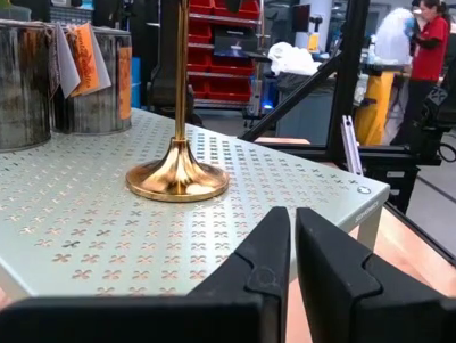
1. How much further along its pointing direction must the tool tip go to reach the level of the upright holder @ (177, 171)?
Looks like 11.9 cm.
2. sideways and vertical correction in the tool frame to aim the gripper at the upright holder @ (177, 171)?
Shift 6.2 cm left and 2.8 cm down.
